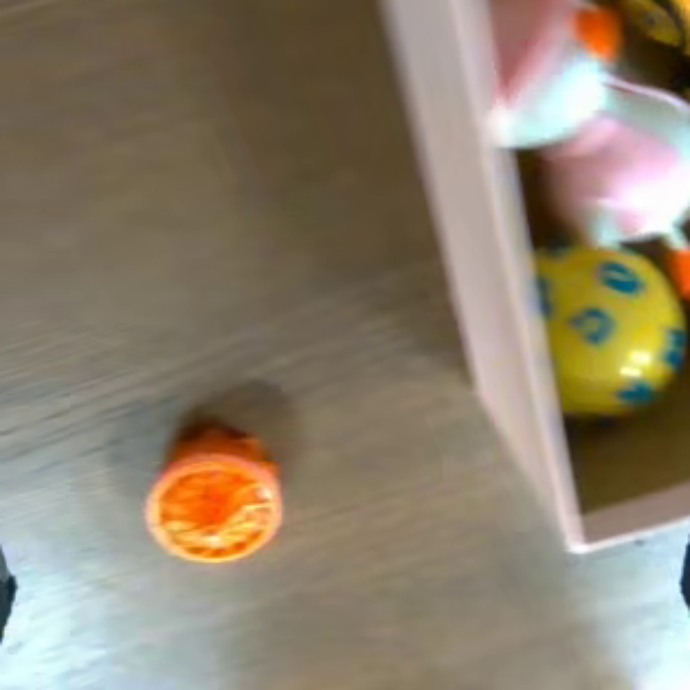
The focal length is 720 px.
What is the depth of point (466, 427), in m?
0.312
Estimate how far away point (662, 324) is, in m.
0.235
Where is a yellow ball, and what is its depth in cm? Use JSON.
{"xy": [611, 313], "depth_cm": 23.3}
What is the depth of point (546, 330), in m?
0.238
